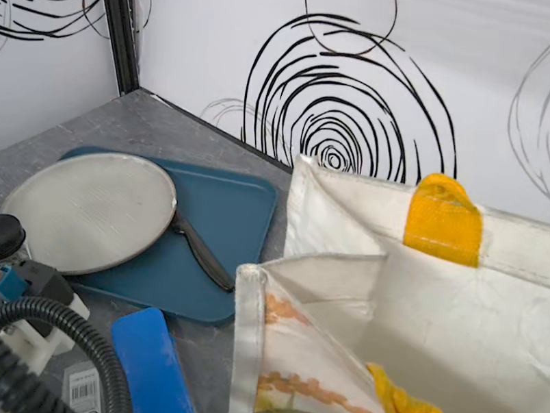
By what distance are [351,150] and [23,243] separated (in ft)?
1.312

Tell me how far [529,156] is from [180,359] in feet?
1.242

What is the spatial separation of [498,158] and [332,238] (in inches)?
12.24

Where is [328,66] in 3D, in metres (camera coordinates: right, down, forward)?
(0.063, -0.164, 0.578)

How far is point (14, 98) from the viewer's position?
2.231 feet

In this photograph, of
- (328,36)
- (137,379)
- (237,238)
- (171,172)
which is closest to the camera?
(137,379)

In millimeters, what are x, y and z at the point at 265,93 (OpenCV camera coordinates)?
(-18, -153, 659)

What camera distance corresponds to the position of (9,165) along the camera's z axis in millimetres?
605

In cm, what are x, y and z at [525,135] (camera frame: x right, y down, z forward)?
(23.6, -6.4, 46.9)

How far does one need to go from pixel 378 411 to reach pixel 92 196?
46.0 centimetres

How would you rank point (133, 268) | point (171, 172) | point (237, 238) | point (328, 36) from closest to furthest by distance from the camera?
point (133, 268)
point (237, 238)
point (328, 36)
point (171, 172)

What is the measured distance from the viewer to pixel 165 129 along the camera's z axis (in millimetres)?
694

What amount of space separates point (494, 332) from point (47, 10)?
2.336 feet

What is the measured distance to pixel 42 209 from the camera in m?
0.524

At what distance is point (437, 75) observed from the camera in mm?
497

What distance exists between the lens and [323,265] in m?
0.213

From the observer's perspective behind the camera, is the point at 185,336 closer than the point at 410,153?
Yes

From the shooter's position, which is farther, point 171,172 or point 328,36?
point 171,172

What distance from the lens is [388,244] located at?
0.271 m

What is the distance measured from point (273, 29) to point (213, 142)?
173 mm

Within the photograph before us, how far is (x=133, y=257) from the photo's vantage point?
0.466 meters

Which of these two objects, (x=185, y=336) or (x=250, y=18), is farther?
(x=250, y=18)

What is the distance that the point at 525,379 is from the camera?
10.47 inches
